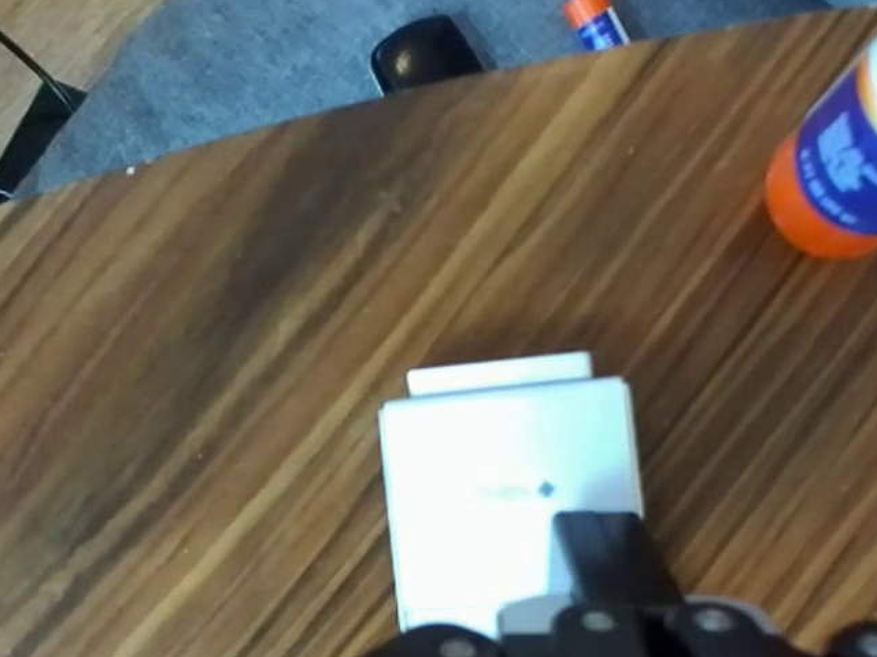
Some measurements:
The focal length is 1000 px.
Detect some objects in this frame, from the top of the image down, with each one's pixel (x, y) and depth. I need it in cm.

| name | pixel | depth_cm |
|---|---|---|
| black computer mouse | [432, 49] | 63.7 |
| white rectangular box | [476, 481] | 17.7 |

